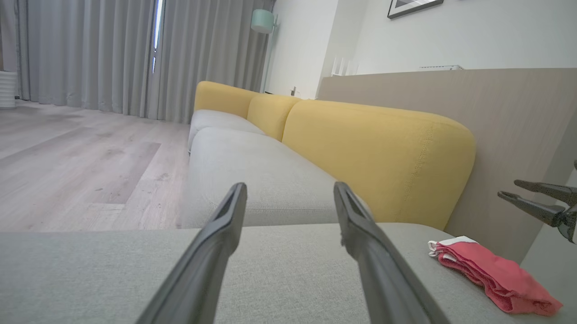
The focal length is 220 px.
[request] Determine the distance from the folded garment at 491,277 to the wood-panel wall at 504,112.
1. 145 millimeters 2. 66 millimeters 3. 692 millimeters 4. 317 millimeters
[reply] 3
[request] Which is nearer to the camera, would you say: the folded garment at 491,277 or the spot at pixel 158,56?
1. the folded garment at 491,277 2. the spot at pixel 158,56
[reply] 1
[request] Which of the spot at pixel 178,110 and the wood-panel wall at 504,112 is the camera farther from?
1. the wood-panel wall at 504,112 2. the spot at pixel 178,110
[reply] 2
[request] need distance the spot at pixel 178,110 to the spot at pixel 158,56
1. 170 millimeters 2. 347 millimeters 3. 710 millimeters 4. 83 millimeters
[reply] 3
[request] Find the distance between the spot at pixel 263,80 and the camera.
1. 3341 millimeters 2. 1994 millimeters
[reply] 1
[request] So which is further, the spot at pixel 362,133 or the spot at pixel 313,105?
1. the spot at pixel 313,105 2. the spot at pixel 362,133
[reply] 1
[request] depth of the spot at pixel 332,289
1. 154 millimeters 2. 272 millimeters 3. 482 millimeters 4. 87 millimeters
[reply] 2
